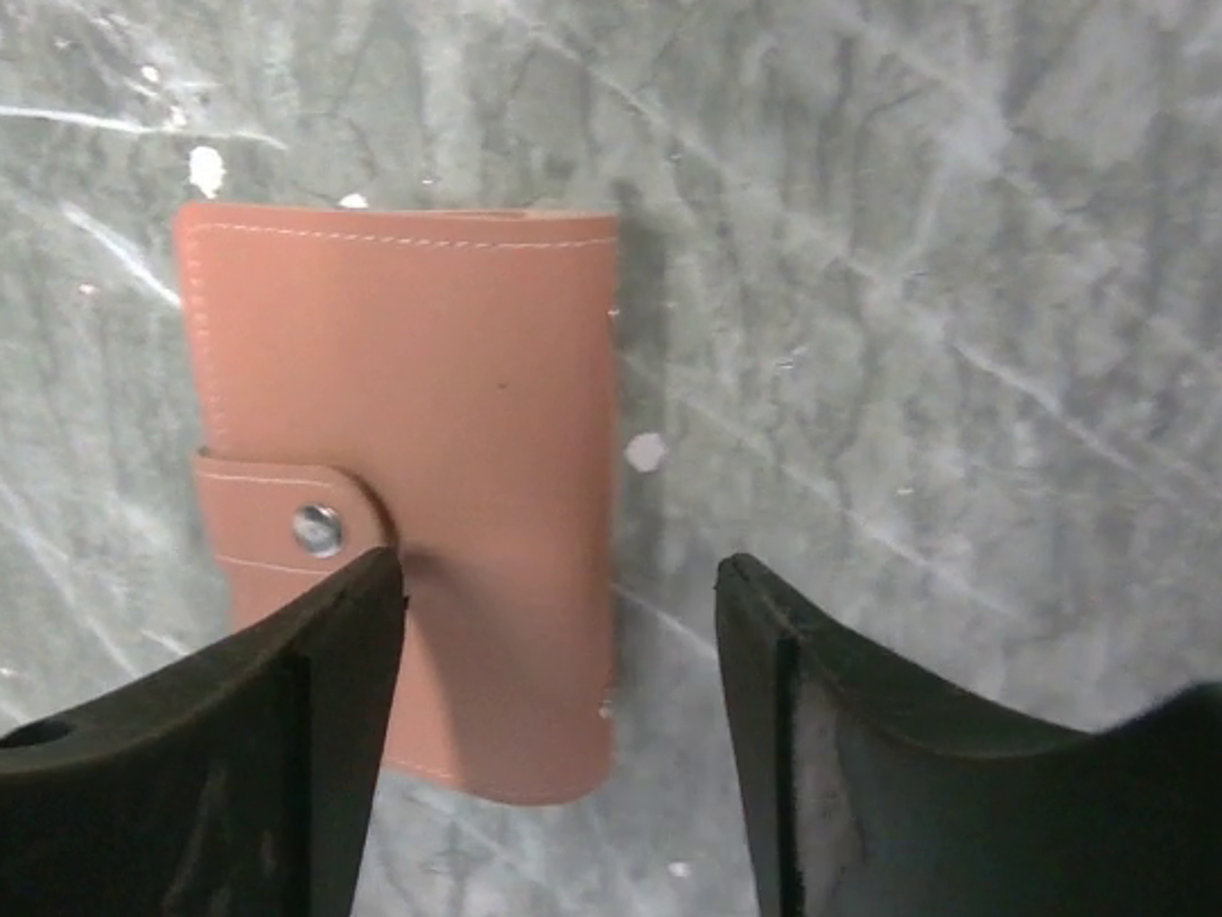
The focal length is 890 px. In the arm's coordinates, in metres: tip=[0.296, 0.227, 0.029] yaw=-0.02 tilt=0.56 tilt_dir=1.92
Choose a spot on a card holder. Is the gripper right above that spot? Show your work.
Card holder: pixel (419, 488)
Spot straight below the gripper: (574, 559)
Offset right in the image: about -0.024 m
Offset up in the image: about 0.013 m
Image right, in the arm's axes = (cos(yaw), sin(yaw)) = (cos(-0.02), sin(-0.02)) = (1.000, -0.020)
Image up, in the arm's axes = (-sin(yaw), cos(yaw)) = (0.020, 1.000)
Move = offset right * image right + offset up * image up = -0.024 * (1.000, -0.020) + 0.013 * (0.020, 1.000) = (-0.024, 0.013) m
New position = tip + move = (0.296, 0.227) + (-0.024, 0.013) = (0.272, 0.240) m
Length of the move = sqrt((-0.024)^2 + 0.013^2) = 0.027 m
Lined up (within 0.02 m)? 0.027 >= 0.02, so no
